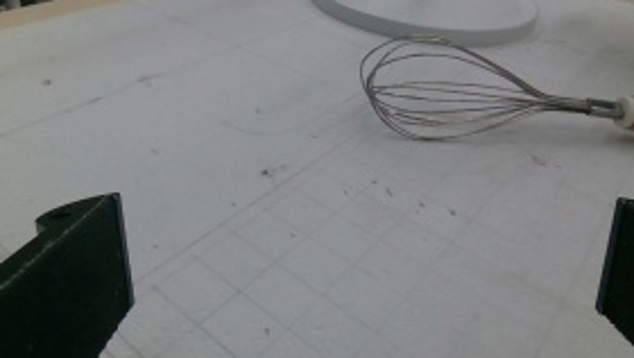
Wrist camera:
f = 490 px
Looking at this photo, what's the depth of point (x=465, y=98)? [centimeters] Reply in plain English.
Estimated at 31.7 centimeters.

Which is at a greater distance from the camera, point (x=69, y=184) or point (x=365, y=116)? Reply in plain English.
Point (x=365, y=116) is the more distant one.

Which sits closer to the camera, point (x=277, y=80) or point (x=164, y=132), in this frame? Reply in plain English.
Going with point (x=164, y=132).

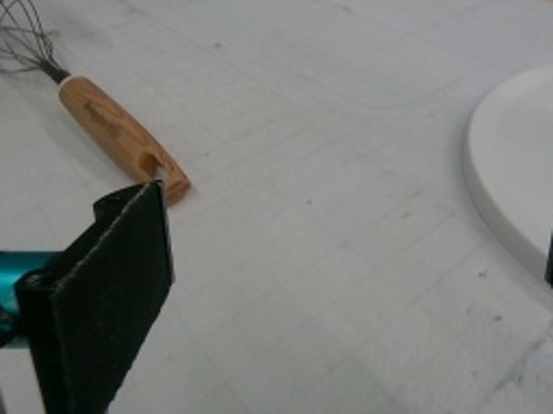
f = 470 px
Looking at this photo, what's the depth of point (x=515, y=81)? [centimeters] Reply in plain English.
Estimated at 25.8 centimeters.

Which is at a greater distance from the camera, point (x=74, y=324) or point (x=198, y=300)? Reply in plain English.
Point (x=198, y=300) is the more distant one.

Which sits closer to the camera, point (x=37, y=263) or point (x=194, y=410), in this frame? Reply in plain English.
Going with point (x=37, y=263).

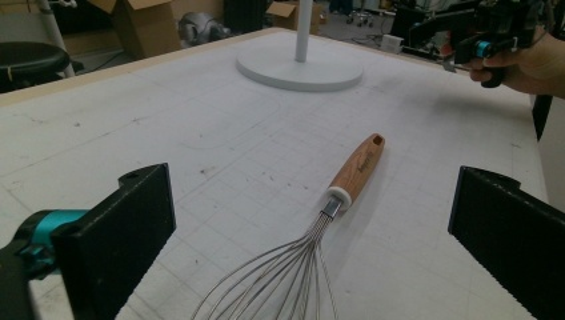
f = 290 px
Looking at this photo, what's the depth of point (x=341, y=304)? [centimeters] Reply in plain English.
Estimated at 16.4 centimeters.

Which is at a greater distance from the camera, point (x=83, y=44) or point (x=337, y=187)? Reply in plain English.
Point (x=83, y=44) is the more distant one.

Which sits closer to the camera, point (x=513, y=208) or point (x=545, y=115), in this frame? Reply in plain English.
Going with point (x=513, y=208).

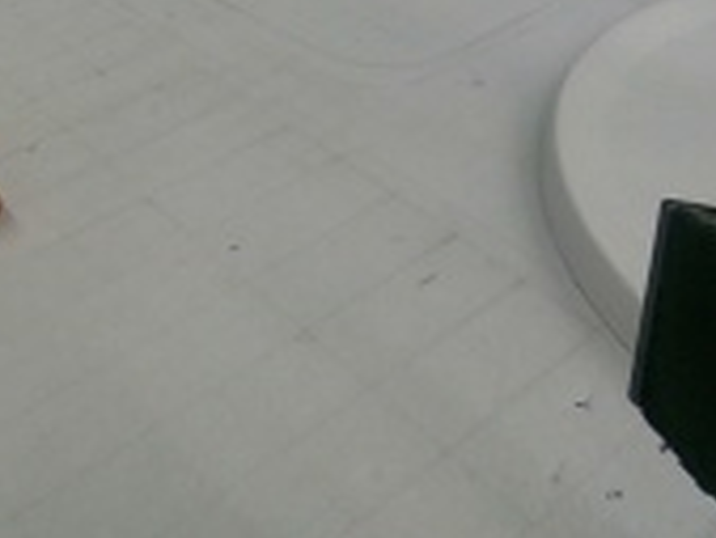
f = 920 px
Looking at this photo, what's the depth of point (x=82, y=180)? [centimeters] Reply in plain English.
Estimated at 23.1 centimeters.

Which is at a greater distance from the camera, point (x=61, y=413) or point (x=497, y=209)? Reply in plain English.
Point (x=497, y=209) is the more distant one.

Which sits closer to the camera, point (x=137, y=501) or point (x=535, y=345), in this frame? Reply in plain English.
Going with point (x=137, y=501).

